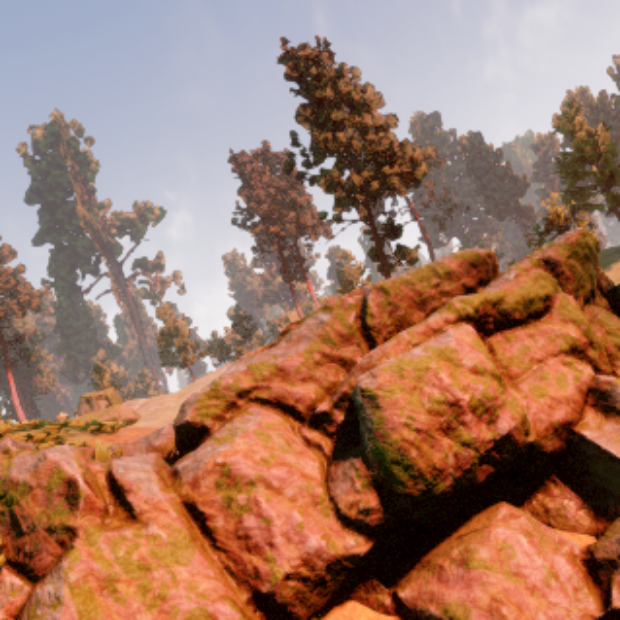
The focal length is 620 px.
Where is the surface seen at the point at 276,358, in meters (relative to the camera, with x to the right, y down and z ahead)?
(-0.41, 0.64, 8.16)

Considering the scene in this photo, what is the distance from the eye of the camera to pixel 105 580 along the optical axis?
20.1 ft

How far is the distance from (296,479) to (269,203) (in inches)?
2524

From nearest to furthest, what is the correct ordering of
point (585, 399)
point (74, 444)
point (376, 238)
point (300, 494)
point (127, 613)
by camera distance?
point (127, 613)
point (300, 494)
point (585, 399)
point (74, 444)
point (376, 238)

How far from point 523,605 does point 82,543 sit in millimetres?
4463

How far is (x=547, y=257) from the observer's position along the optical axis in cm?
960

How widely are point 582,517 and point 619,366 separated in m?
2.62

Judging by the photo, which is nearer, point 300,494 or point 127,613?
point 127,613

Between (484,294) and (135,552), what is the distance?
208 inches

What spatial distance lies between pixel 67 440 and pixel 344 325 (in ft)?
14.9

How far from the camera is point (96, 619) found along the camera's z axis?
587cm

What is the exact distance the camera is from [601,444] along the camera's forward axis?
24.4 feet

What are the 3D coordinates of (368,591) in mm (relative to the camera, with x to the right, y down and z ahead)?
(656, 3085, 6735)

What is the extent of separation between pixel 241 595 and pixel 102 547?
1.49 metres

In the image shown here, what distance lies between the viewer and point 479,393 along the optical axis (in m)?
6.88

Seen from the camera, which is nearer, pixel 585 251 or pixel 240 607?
pixel 240 607

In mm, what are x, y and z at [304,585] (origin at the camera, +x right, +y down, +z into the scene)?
(-42, 2825, 6336)

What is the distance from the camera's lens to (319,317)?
865cm

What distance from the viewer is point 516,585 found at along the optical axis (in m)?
6.20

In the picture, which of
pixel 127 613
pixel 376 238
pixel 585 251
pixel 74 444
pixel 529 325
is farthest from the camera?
pixel 376 238

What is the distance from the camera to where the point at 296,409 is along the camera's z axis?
7.87 metres

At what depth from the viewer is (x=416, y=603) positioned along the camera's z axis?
6.37m
